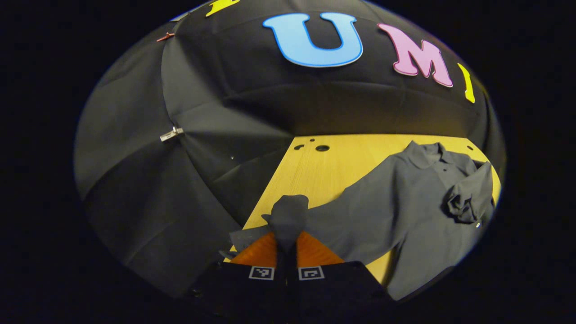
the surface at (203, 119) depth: 50 cm.
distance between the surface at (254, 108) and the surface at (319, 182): 43 cm.
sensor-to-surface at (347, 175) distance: 37 cm.
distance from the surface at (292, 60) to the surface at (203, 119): 43 cm.
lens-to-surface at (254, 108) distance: 55 cm.
